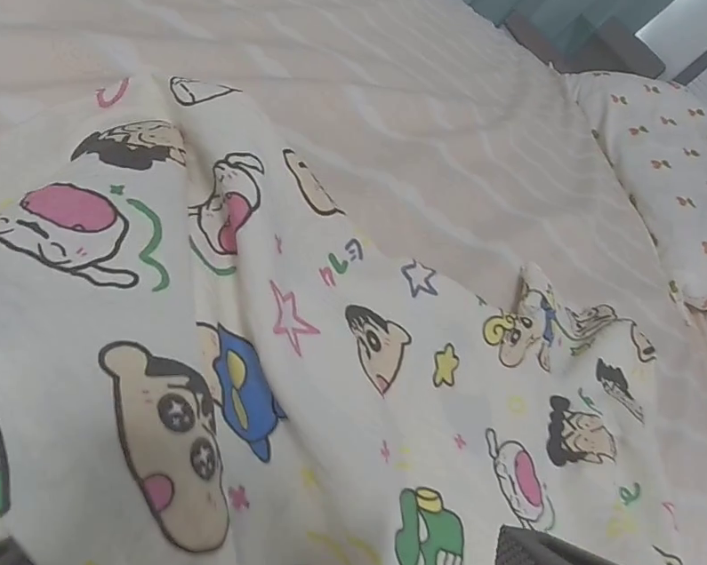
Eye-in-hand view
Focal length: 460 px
The spot at (101, 123) lies at roughly 16.7 cm from the camera.
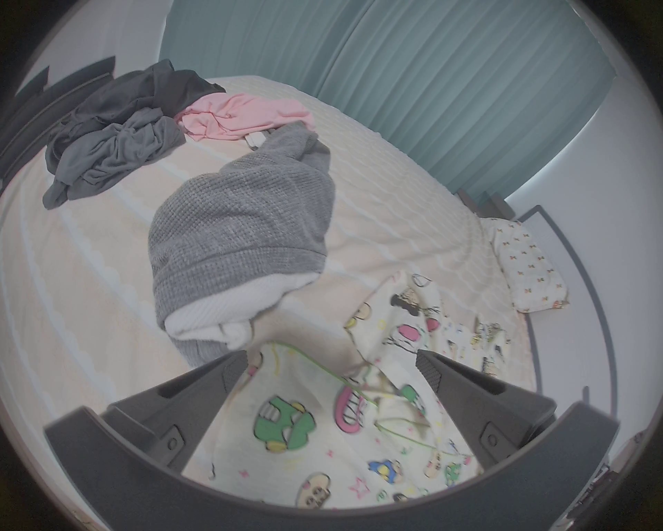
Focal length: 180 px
The spot at (277, 376) lies at roughly 12.7 cm from the camera.
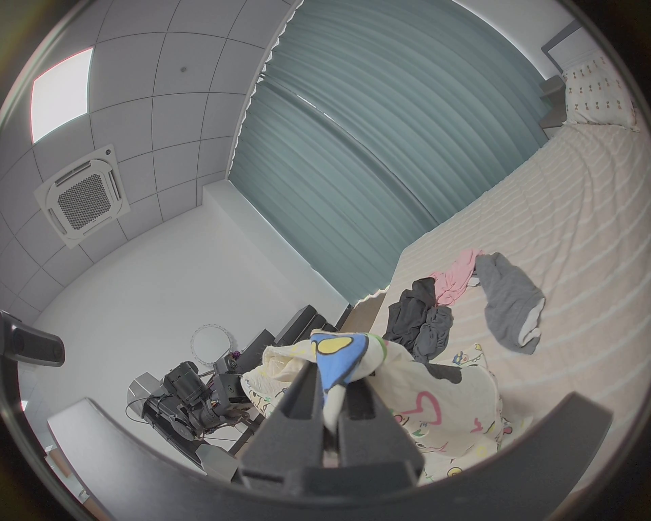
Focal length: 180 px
The spot at (235, 330) lies at roughly 196.5 cm from the camera.
